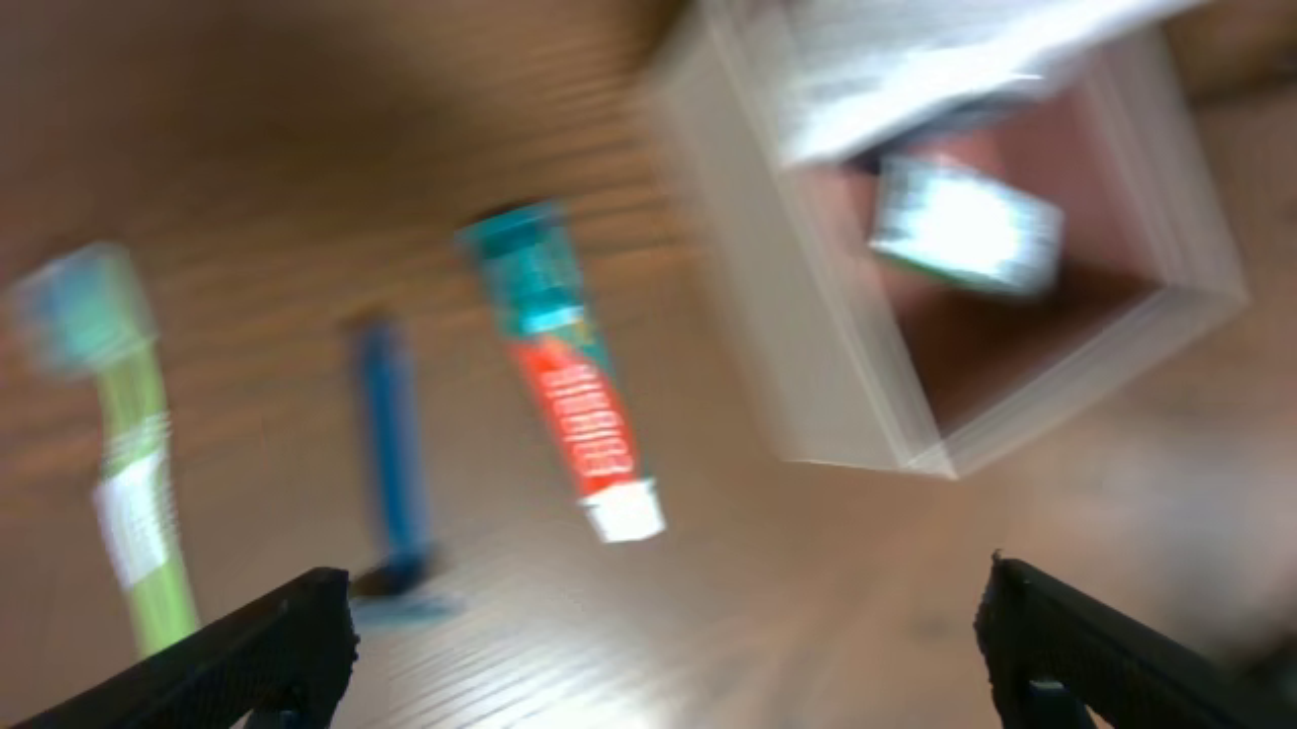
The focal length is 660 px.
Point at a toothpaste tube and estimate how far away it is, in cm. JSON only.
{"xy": [519, 246], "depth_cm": 27.1}
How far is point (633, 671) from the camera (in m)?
0.28
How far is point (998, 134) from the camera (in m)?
0.36
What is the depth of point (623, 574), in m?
0.28
